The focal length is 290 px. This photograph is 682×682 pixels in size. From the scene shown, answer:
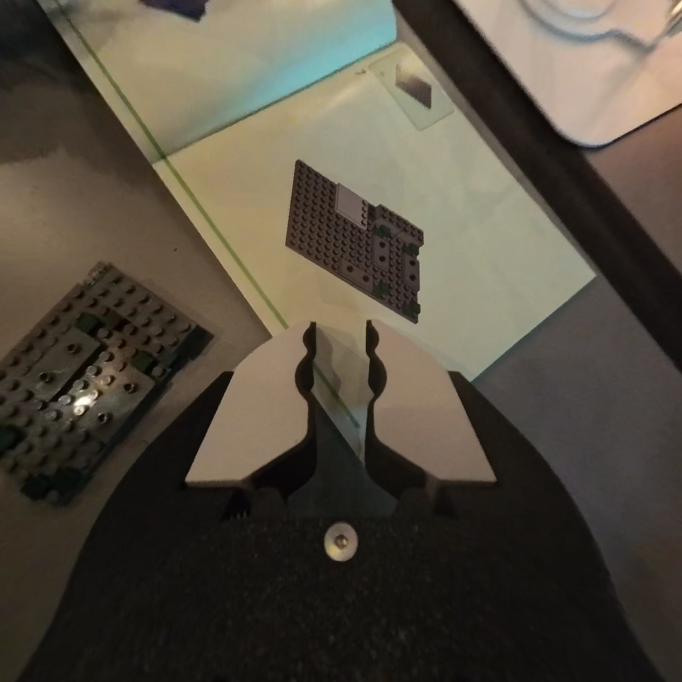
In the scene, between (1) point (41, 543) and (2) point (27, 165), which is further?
(2) point (27, 165)

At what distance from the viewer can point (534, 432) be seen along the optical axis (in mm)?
152

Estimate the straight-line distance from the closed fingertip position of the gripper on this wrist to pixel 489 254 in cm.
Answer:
10.0

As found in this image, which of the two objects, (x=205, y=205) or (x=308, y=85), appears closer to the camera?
(x=205, y=205)

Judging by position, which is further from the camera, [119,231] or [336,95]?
[336,95]

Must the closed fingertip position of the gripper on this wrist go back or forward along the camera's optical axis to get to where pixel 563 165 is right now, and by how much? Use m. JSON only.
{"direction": "forward", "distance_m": 0.044}

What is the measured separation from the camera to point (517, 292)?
0.541 ft

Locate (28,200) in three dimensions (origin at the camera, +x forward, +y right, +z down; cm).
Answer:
(15.0, -16.4, -7.4)

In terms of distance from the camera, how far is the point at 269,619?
0.135ft

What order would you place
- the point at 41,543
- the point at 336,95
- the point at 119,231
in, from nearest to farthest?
the point at 41,543 < the point at 119,231 < the point at 336,95

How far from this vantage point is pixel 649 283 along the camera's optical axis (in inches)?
6.97

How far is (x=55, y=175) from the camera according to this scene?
15.4cm

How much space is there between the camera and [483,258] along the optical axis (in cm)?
16.7

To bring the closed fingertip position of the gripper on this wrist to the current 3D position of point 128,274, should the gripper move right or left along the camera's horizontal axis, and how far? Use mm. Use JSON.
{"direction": "left", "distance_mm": 110}

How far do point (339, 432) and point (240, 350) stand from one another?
0.07 metres

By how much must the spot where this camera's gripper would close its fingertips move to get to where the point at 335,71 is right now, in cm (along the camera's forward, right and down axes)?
(3.6, -0.4, -16.1)

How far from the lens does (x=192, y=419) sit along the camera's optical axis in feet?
0.25

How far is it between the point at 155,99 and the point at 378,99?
12.8cm

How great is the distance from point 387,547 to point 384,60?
0.837ft

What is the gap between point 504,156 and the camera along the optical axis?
18.5cm

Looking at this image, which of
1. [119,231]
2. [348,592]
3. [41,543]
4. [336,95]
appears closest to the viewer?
[348,592]

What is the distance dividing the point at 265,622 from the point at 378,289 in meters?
0.14

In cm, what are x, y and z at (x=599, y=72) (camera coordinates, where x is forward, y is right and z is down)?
(20.2, 18.2, -19.0)

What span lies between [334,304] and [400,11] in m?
0.22

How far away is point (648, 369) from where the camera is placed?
6.52 inches

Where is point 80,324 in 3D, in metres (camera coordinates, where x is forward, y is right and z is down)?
(0.136, -0.124, -0.008)

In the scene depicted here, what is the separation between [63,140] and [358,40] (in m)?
0.18
